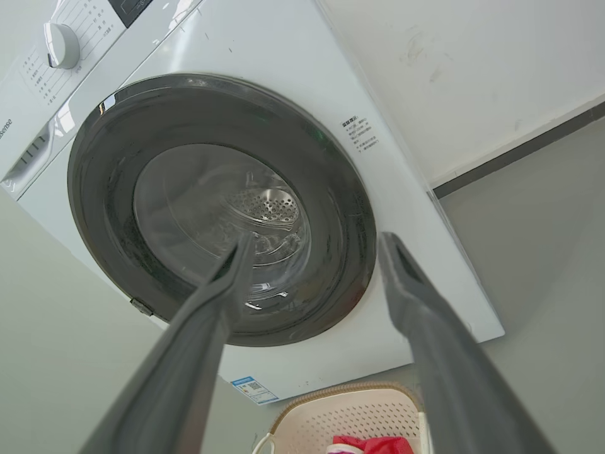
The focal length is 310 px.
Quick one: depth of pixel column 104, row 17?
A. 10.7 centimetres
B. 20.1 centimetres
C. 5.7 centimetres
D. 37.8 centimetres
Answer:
D.
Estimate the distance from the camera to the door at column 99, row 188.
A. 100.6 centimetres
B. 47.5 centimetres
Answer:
B.
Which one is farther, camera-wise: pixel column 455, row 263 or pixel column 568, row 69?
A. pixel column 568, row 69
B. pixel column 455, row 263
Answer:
A.
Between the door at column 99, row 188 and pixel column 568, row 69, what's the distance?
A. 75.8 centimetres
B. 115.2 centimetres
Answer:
B.
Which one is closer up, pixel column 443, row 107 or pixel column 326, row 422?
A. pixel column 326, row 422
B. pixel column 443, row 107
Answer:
A.
